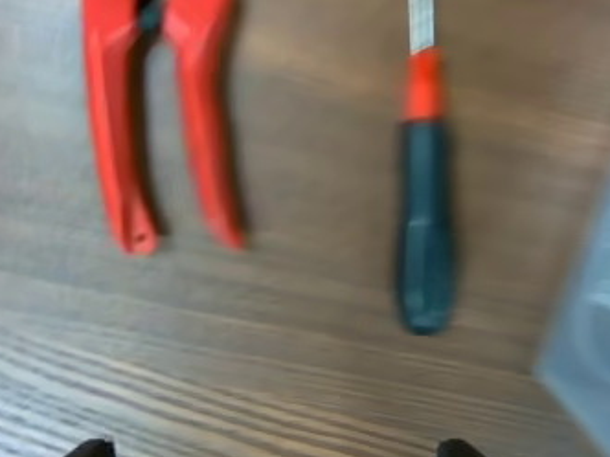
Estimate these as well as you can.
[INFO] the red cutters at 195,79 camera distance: 8.0 inches.
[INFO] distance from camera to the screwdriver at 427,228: 8.2 inches.
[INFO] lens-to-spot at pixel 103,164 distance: 8.1 inches.
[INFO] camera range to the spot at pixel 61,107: 8.6 inches.
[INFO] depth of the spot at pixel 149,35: 8.4 inches.
